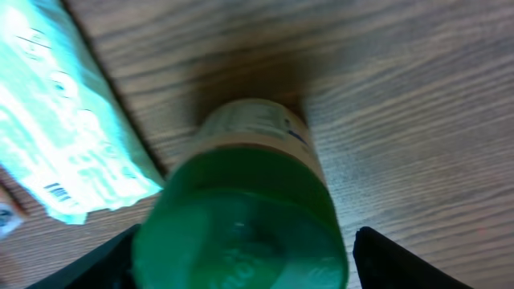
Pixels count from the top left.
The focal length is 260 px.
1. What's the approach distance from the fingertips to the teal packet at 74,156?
5.0 cm
